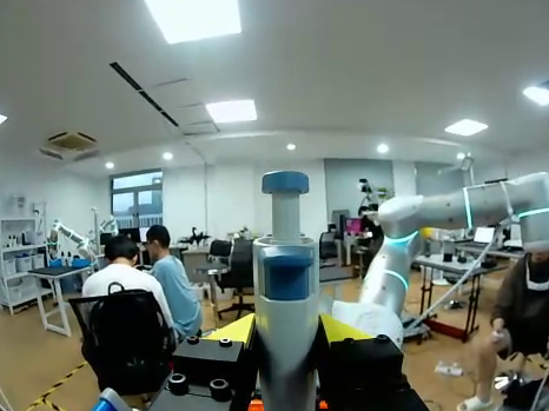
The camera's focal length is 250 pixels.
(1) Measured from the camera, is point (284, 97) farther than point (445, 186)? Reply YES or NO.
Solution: NO.
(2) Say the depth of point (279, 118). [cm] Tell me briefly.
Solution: The photo places point (279, 118) at a depth of 347cm.
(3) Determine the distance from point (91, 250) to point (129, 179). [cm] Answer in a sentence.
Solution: A straight line from point (91, 250) to point (129, 179) would be 374cm long.
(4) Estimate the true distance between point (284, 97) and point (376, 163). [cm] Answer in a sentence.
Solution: The direct distance between point (284, 97) and point (376, 163) works out to 352cm.
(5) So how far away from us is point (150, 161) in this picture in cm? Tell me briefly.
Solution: The distance between the lens and point (150, 161) is 465cm.
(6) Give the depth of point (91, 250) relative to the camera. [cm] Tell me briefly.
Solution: The camera depth at point (91, 250) is 212cm.
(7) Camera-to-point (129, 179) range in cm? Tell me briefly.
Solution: Point (129, 179) is at a depth of 533cm.
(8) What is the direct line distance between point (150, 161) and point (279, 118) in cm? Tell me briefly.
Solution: The distance of point (150, 161) from point (279, 118) is about 289cm.
